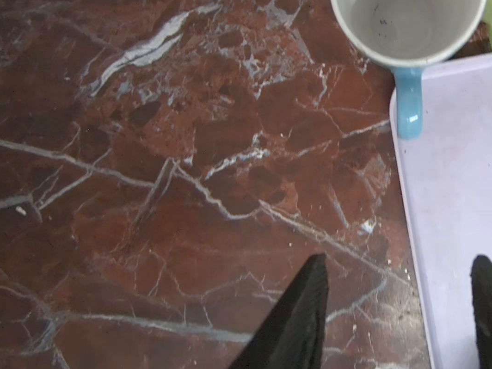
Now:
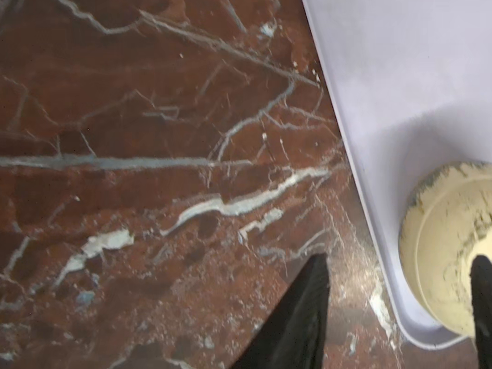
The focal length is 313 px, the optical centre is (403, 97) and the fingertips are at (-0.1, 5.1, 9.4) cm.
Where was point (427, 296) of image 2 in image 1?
out of view
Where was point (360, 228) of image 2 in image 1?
out of view
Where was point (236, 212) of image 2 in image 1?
out of view
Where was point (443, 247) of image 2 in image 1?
out of view
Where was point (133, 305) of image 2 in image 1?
out of view
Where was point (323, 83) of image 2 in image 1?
[414, 283]
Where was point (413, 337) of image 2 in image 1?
out of view
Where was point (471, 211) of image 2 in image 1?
out of view
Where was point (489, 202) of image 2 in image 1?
out of view
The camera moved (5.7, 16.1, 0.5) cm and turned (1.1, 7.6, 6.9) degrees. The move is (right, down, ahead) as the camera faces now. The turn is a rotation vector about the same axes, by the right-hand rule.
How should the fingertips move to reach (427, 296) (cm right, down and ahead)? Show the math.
Same point in image 1: out of view, so can't triangulate
Depth by eye ≈ 18.1 cm
Right of the camera ≈ 1.4 cm
Down from the camera ≈ 10.8 cm
Offset = (right, down, depth) − fingertips = (1.4, 10.8, 18.1) − (-0.1, 5.1, 9.4) = (1.5, 5.7, 8.7) cm
Is that point where the fingertips would close? no
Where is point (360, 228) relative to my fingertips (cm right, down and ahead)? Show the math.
Same point in image 1: out of view, so can't triangulate
Depth by eye ≈ 25.4 cm
Right of the camera ≈ -3.5 cm
Down from the camera ≈ 10.0 cm
Offset = (right, down, depth) − fingertips = (-3.5, 10.0, 25.4) − (-0.1, 5.1, 9.4) = (-3.4, 4.9, 16.0) cm
Is that point where the fingertips would close? no
